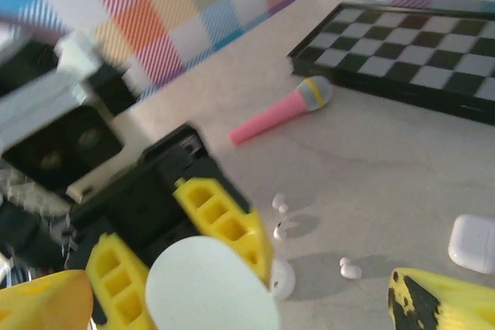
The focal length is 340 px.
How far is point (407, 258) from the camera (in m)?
0.361
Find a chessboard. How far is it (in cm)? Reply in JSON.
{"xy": [444, 60], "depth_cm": 47.2}
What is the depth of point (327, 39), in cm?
59.6
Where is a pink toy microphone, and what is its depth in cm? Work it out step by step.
Location: (312, 94)
Edge pixels: (229, 135), (330, 84)
Size in the image = √((330 − 229)² + (135 − 84)²) = 113 px
True size ≈ 17.8 cm
Distance = focal length × true size / size in the image = 340 × 17.8 / 113 = 53.6 cm
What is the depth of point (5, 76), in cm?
18.9
